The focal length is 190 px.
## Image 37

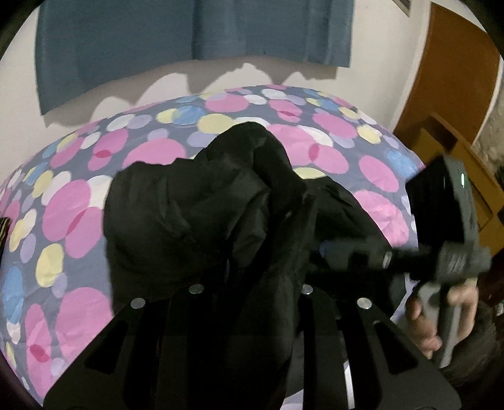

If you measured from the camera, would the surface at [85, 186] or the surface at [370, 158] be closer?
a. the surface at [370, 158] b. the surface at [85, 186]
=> b.
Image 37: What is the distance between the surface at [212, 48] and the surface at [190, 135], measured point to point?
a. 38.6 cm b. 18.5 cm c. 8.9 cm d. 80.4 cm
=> a.
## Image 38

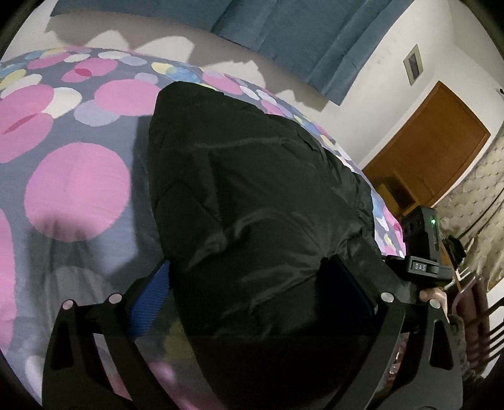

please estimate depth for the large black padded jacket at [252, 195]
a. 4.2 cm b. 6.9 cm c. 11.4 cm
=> c.
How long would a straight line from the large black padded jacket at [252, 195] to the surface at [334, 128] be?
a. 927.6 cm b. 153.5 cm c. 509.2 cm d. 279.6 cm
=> b.
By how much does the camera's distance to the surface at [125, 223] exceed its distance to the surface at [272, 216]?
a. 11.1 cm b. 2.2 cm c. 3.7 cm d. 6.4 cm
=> c.
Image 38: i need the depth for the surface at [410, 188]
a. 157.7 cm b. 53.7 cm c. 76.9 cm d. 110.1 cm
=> a.
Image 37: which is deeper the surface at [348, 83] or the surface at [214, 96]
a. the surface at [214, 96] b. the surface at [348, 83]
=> b.
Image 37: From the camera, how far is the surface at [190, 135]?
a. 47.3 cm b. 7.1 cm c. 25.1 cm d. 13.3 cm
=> a.
